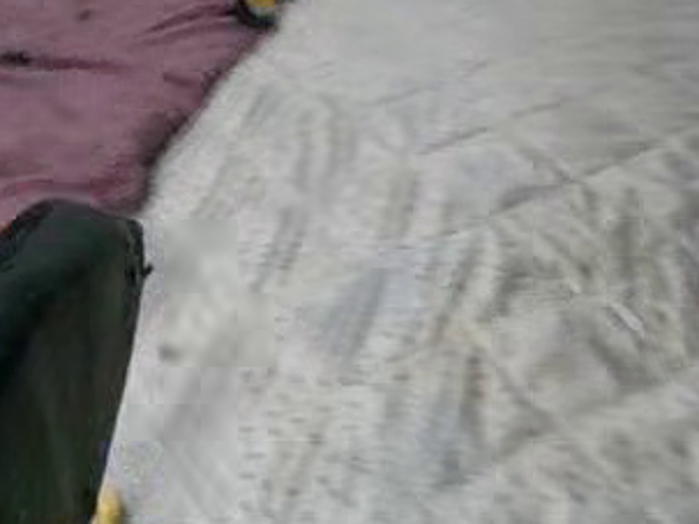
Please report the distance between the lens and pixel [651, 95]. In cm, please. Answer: around 79.6cm
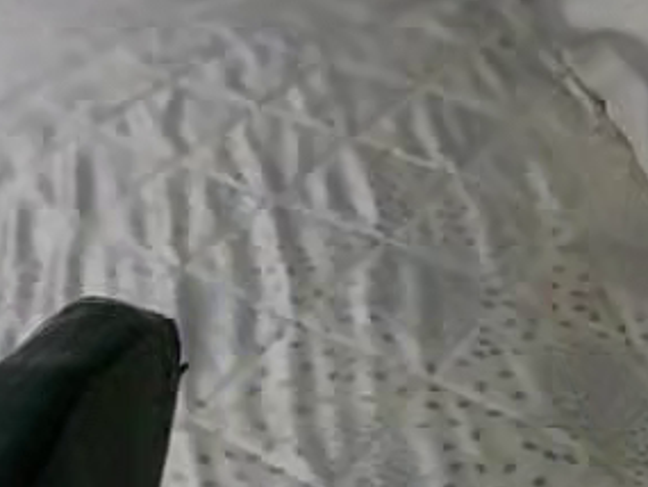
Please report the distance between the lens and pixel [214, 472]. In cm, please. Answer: around 49.4cm
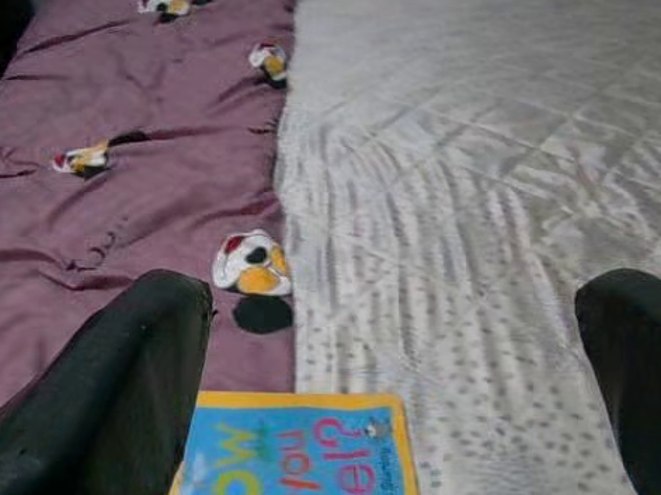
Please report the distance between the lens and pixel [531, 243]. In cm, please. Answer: around 57.0cm
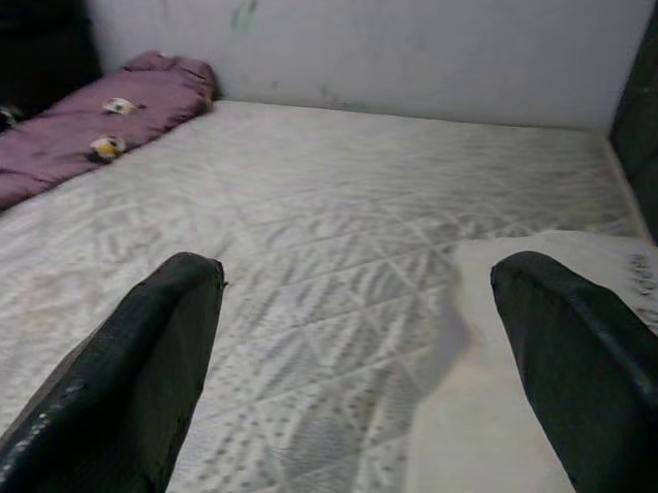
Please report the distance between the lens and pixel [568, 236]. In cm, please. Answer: around 49.7cm
